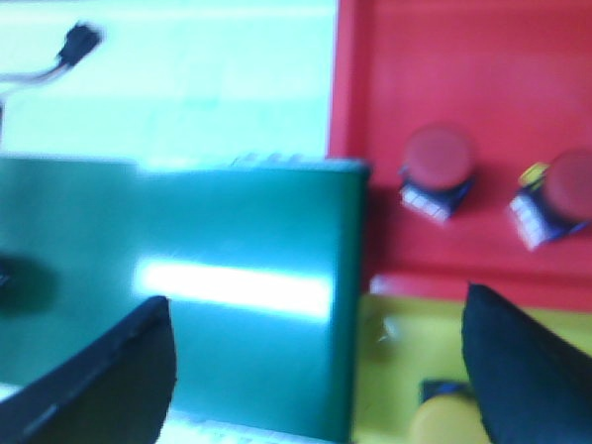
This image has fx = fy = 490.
Give me the side offset to the red tray at column 525, row 61, measured from the fingertips.
=> right by 6 inches
Give me the side offset to the round red domed button cap at column 584, row 183, measured from the fingertips.
=> right by 5 inches
Should you shift left or right to be lined up with the yellow domed button at column 449, row 418?
=> right
In the camera on the hand, the yellow domed button at column 449, row 418 is how much up or down from the gripper center line?
=> down by 4 inches
